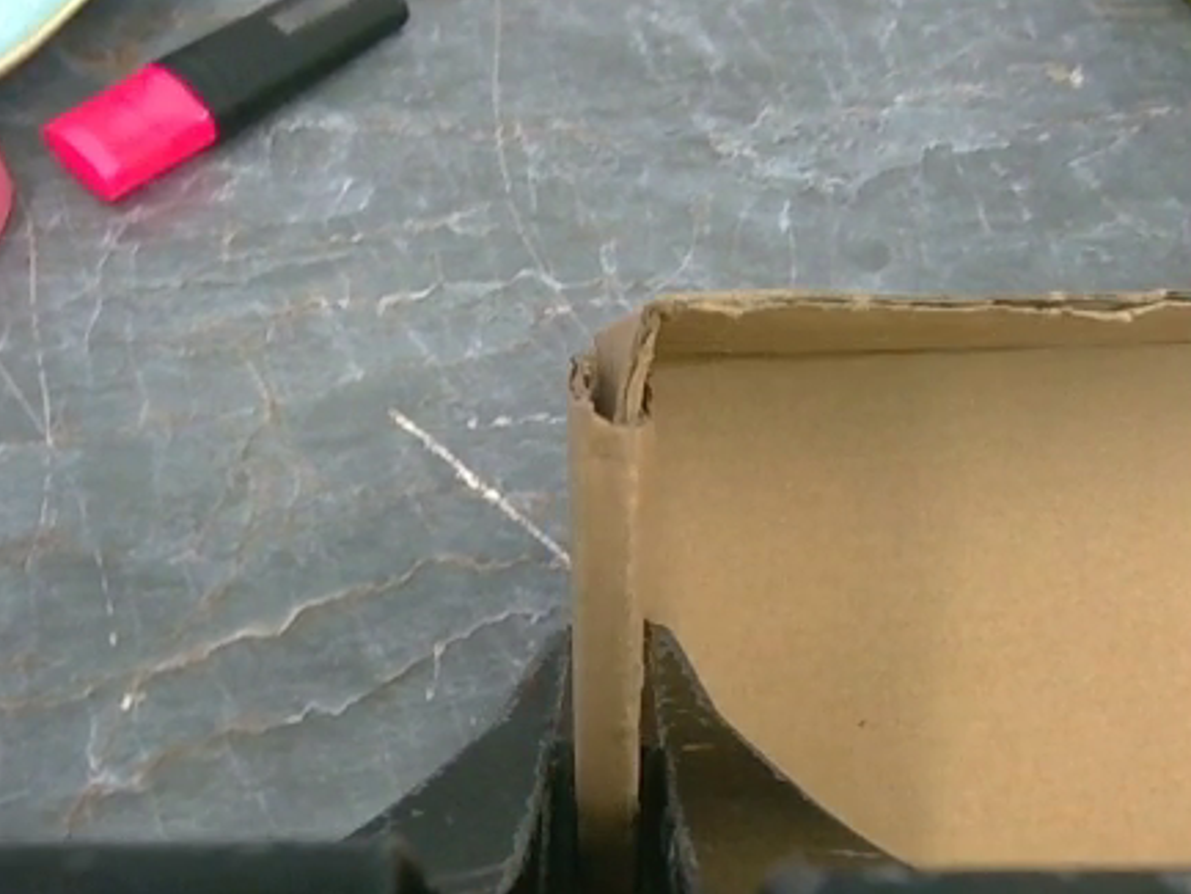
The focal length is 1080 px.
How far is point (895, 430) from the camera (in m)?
0.16
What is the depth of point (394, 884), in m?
0.04
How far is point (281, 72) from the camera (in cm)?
28.5
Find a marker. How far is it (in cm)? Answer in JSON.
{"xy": [199, 94], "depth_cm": 27.2}
